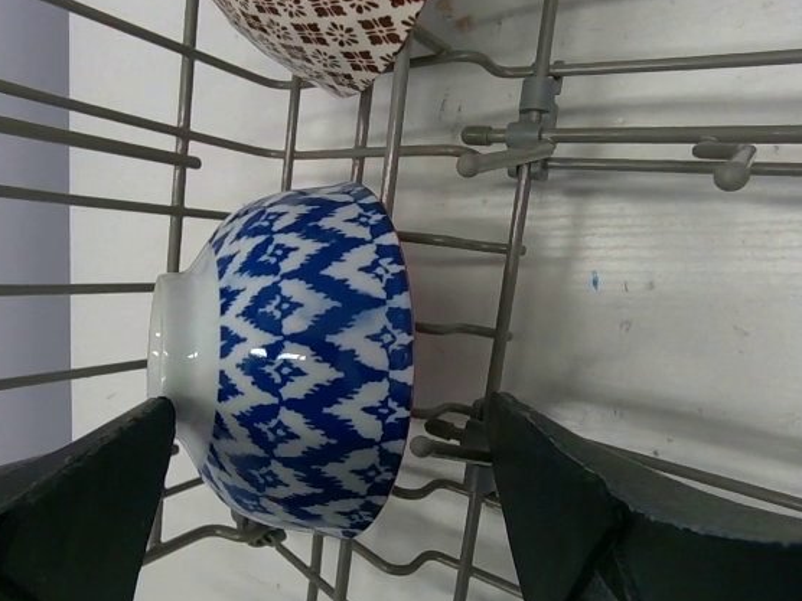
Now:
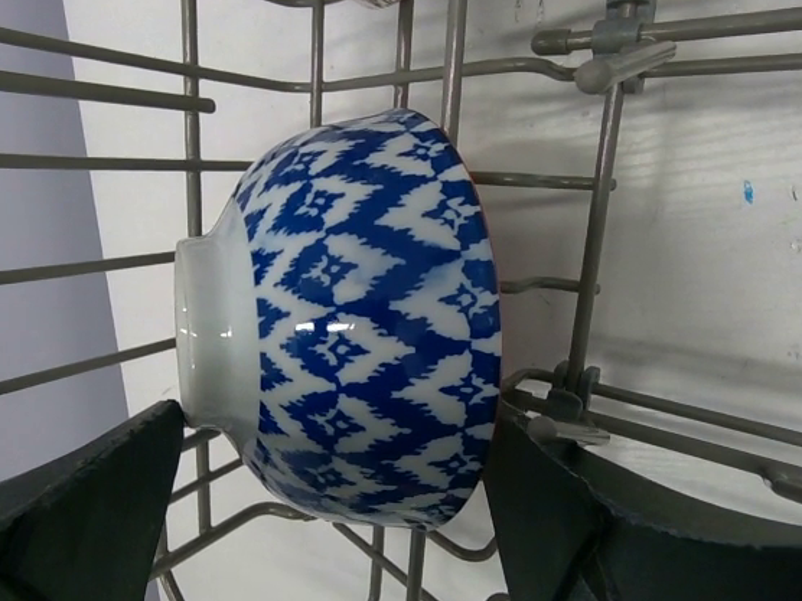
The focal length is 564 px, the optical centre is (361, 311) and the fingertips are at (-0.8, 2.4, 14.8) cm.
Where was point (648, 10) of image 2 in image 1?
[549, 118]
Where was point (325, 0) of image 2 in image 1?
[301, 86]
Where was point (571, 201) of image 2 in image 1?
[491, 262]
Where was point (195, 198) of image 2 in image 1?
[176, 239]
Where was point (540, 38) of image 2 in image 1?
[468, 131]
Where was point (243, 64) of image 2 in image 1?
[228, 130]
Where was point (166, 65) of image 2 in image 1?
[162, 127]
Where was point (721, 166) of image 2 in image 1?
[608, 242]
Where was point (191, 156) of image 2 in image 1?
[175, 203]
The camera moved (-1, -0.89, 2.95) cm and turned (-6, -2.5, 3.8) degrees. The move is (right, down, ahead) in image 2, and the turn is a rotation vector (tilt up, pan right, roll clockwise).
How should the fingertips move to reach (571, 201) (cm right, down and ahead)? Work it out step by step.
Same point in image 1: (491, 262)
Lens distortion: small
Without the rotation = (491, 262) rotated by (6, 2.5, -3.8) degrees = (514, 191)
Disparity in x = 514 − 571 = -57 px
Pixels from centre = 514 − 361 = 153 px
Depth = (focal length × move right − pixels from centre × move ahead) ÷ disparity = (564 × (-1) − 153 × 2.95) ÷ (-57) = (-564 − 451.35) ÷ (-57) = -1015.35 ÷ (-57) = 17.8 cm
Right of the camera = (x − centre x) × depth ÷ focal length = (571 − 361) × 17.8 ÷ 564 = 6.6 cm
Down from the camera = (y − centre y) × depth ÷ focal length = (201 − 311) × 17.8 ÷ 564 = -3.5 cm
From the fingertips = (right, down, depth) − fingertips = (6.6, -3.5, 17.8) − (-0.8, 2.4, 14.8) = (7.4, -5.9, 3.0) cm
Would closing now pinch that exact spot? no
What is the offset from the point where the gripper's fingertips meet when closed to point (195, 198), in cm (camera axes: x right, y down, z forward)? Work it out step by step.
Same point in image 1: (176, 239)
Lens distortion: small
Without the rotation = (176, 239) rotated by (6, 2.5, -3.8) degrees = (194, 191)
Disparity in y = 191 − 198 = -7 px, too small to triangulate
Depth by eye ≈ 18.3 cm
Right of the camera = (x − centre x) × depth ÷ focal length = (195 − 361) × 18.3 ÷ 564 = -5.4 cm
Down from the camera = (y − centre y) × depth ÷ focal length = (198 − 311) × 18.3 ÷ 564 = -3.7 cm
From the fingertips = (right, down, depth) − fingertips = (-5.4, -3.7, 18.3) − (-0.8, 2.4, 14.8) = (-4.6, -6.1, 3.5) cm
Would closing now pinch that exact spot? no
